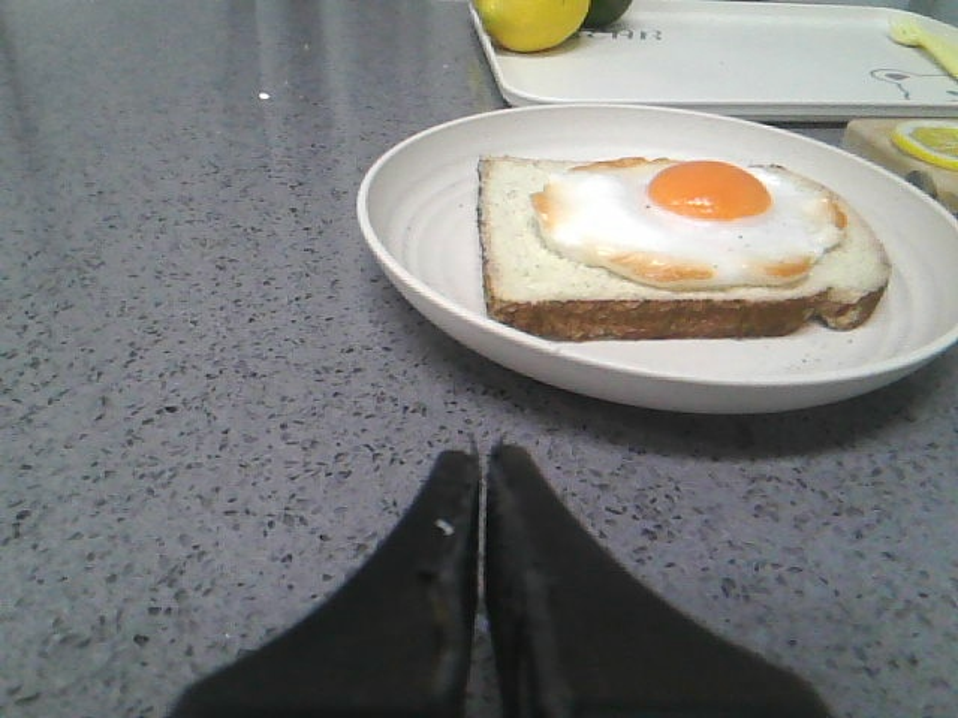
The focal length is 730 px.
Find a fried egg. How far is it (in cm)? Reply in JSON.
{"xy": [704, 223], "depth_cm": 23.6}
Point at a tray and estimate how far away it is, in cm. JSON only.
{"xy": [756, 60], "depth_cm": 50.8}
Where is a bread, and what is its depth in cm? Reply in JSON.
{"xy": [547, 295], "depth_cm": 21.9}
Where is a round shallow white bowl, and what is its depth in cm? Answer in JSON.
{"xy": [416, 193], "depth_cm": 28.5}
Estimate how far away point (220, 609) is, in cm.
14.8
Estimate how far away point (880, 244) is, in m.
0.251
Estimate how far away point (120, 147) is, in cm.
34.6
